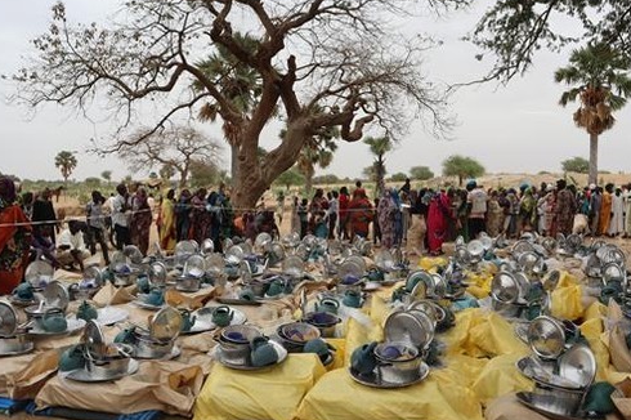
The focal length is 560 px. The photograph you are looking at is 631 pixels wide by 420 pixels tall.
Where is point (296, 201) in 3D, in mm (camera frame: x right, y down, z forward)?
(-455, -204, 13957)

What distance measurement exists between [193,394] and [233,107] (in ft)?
36.7

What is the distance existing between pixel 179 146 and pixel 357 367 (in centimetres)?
2365

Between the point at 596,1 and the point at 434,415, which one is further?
the point at 596,1

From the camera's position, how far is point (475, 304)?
569cm

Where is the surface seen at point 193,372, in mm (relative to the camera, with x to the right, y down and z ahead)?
(-892, 1200, 4138)

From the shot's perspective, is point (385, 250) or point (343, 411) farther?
point (385, 250)

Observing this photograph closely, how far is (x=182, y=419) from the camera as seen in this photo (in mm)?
3826

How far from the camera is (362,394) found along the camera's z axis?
3522 mm

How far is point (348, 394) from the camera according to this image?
354cm

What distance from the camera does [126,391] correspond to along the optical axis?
12.2ft

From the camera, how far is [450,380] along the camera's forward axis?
3.69 m

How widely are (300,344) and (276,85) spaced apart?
1042 centimetres

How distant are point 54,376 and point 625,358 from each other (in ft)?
14.0

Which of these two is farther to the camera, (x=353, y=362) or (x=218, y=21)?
(x=218, y=21)

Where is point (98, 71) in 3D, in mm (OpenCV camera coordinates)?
(-4660, -2977, 12396)

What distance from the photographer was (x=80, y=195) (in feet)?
118

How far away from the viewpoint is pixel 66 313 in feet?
18.1

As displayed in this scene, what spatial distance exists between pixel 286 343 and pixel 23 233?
5.01 metres

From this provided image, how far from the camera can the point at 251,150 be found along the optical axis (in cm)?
1386

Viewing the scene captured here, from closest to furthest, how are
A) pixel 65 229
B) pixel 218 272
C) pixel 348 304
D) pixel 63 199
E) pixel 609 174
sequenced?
pixel 348 304 < pixel 218 272 < pixel 65 229 < pixel 63 199 < pixel 609 174

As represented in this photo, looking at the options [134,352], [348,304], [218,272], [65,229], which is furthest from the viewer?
[65,229]

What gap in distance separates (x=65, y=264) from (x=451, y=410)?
8.17 m
